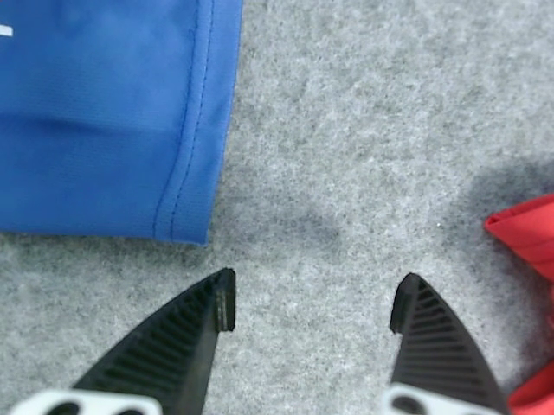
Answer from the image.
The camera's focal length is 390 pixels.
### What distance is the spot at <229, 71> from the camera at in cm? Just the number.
13.6

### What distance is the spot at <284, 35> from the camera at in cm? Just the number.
14.1

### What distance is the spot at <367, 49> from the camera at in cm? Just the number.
14.1

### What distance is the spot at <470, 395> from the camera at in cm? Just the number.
7.7

